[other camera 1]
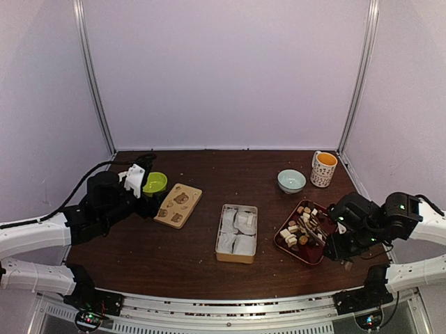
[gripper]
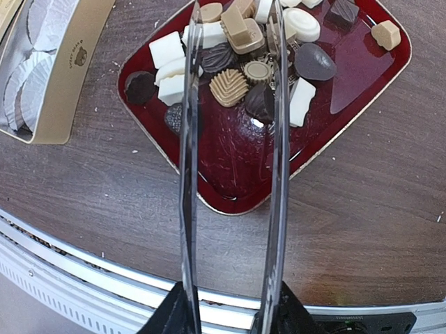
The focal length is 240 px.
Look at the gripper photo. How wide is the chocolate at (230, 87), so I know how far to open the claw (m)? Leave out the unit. 0.029
